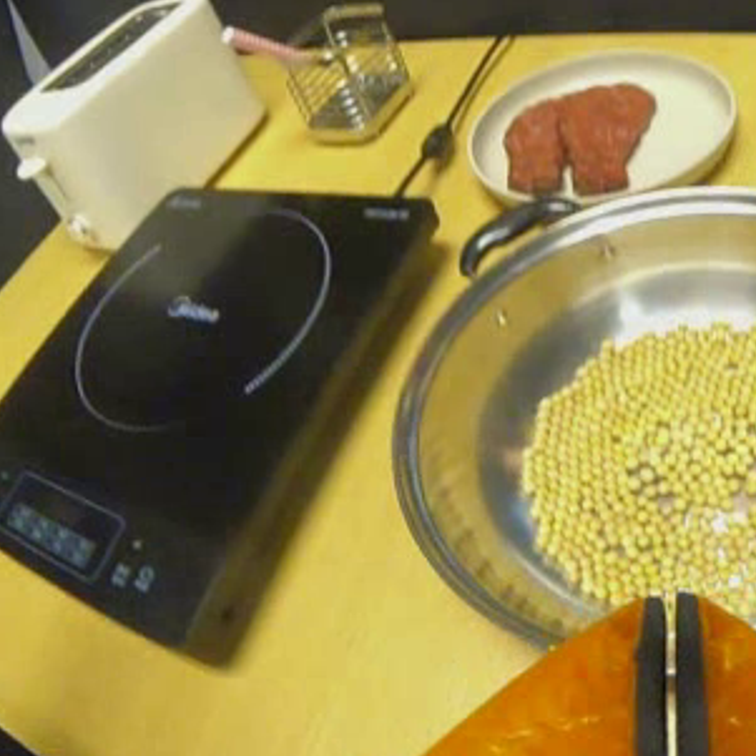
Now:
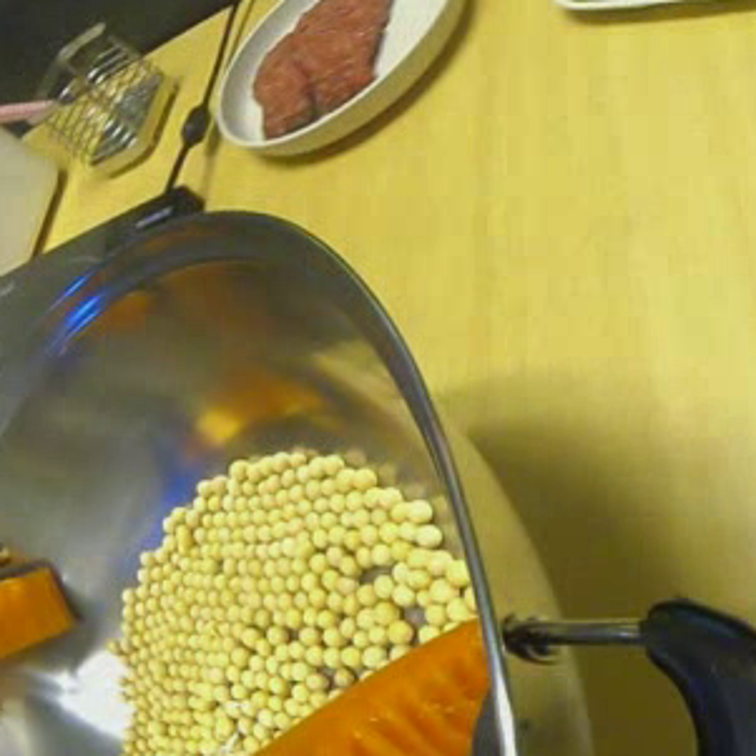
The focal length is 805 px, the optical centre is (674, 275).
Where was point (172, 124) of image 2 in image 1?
[404, 126]
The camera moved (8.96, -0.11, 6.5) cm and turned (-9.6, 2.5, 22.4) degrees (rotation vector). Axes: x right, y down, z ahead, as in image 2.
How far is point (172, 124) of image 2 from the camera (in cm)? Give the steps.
Match in image 1: (404, 126)
Lens distortion: too large to triangulate
Depth by eye ≈ 57.3 cm
